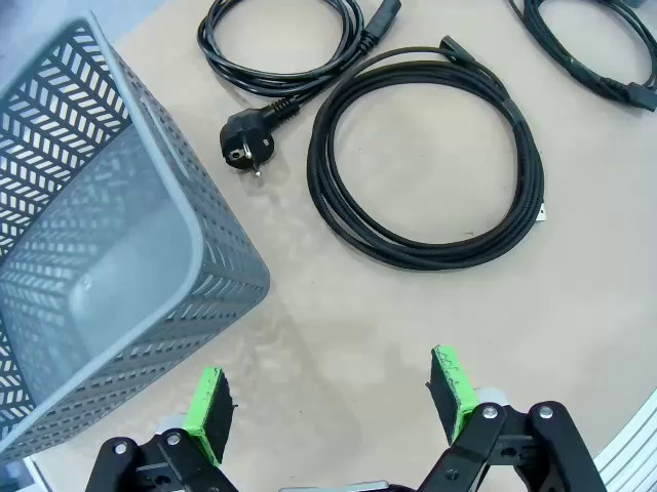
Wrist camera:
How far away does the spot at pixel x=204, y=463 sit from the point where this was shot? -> 8.3 cm
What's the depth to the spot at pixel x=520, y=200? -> 22.7 cm
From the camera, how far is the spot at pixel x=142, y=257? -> 26.4 cm
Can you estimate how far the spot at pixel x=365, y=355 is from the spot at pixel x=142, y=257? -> 18.5 cm
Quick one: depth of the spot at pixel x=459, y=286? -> 24.0 cm
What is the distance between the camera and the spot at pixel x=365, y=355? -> 24.1 cm
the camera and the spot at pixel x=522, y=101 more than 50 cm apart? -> no
